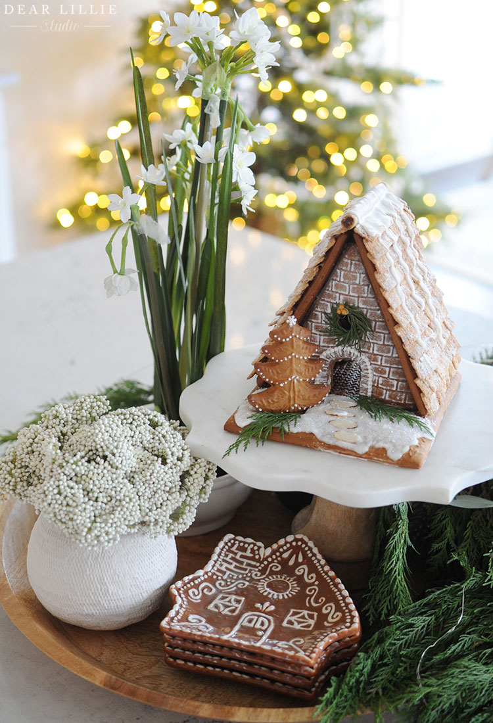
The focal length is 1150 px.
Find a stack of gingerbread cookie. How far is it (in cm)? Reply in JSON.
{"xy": [263, 617], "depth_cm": 95.5}
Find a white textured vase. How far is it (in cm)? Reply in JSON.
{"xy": [100, 576], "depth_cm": 96.6}
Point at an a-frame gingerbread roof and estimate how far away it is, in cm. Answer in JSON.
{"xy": [392, 288], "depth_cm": 98.1}
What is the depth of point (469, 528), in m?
1.04
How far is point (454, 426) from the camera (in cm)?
100.7
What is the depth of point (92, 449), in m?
0.96
